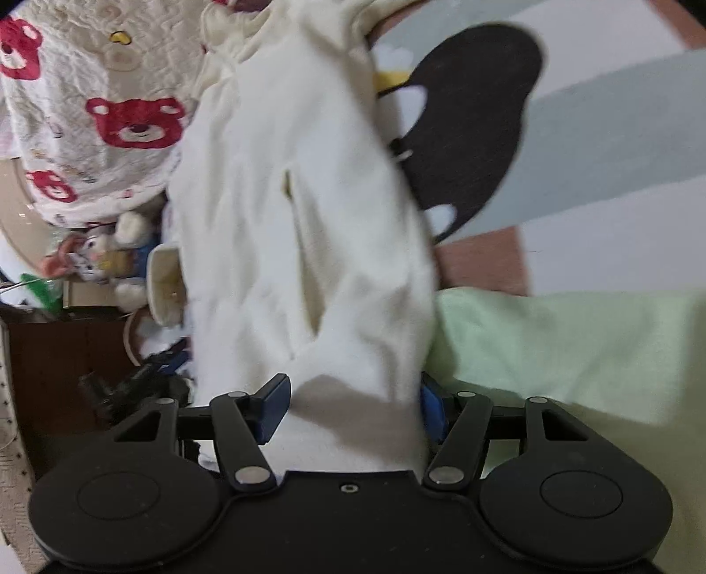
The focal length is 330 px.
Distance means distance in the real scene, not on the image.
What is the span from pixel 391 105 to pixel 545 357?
190mm

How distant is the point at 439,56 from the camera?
0.549 ft

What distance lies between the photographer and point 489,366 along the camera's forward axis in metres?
0.147

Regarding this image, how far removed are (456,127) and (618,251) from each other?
0.374 feet

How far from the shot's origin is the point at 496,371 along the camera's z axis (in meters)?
0.145

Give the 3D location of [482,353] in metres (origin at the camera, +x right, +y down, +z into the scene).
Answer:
(0.064, 0.024, 0.149)

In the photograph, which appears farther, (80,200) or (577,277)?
(80,200)

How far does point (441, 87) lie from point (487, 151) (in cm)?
6.0

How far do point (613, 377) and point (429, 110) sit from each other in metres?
0.181

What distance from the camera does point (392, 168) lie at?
0.620 feet

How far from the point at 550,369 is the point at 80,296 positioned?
135.2 centimetres

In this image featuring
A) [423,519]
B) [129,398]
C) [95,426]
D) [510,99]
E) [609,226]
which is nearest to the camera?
[423,519]

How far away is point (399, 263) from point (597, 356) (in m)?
0.114

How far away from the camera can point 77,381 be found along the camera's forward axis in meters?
0.712

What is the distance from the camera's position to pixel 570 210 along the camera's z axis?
12.3 centimetres

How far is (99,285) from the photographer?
0.970 metres

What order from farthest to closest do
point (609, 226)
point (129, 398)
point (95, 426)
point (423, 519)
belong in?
point (95, 426) → point (129, 398) → point (609, 226) → point (423, 519)

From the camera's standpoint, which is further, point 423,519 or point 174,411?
point 174,411

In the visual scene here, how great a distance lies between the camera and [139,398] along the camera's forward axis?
15.79 inches

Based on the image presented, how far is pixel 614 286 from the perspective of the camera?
0.108 meters

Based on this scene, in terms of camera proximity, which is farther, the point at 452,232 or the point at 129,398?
the point at 129,398

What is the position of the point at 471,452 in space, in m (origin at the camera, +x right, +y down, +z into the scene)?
(0.027, 0.032, 0.064)

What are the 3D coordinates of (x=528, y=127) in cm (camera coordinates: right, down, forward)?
(9.1, -9.1, 13.3)
